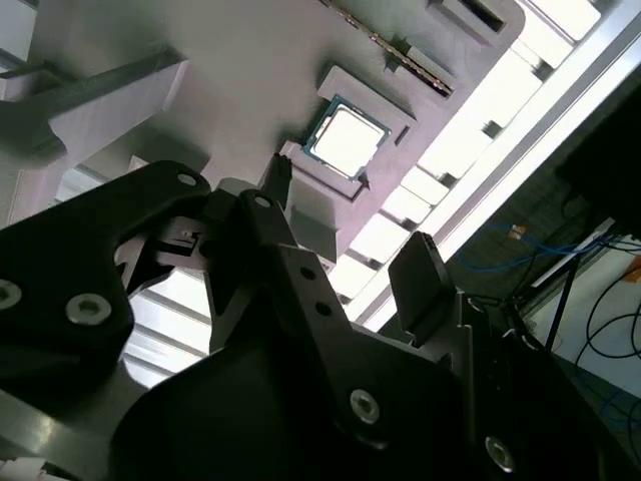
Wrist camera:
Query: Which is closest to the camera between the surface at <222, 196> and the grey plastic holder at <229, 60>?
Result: the surface at <222, 196>
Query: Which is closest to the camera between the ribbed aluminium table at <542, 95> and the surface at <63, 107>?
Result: the surface at <63, 107>
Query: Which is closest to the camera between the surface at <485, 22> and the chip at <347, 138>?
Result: the surface at <485, 22>
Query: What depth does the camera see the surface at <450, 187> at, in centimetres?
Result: 26.0 centimetres
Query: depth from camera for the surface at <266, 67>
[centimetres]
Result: 21.6 centimetres
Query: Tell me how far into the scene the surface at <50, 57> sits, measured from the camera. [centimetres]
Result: 21.6 centimetres
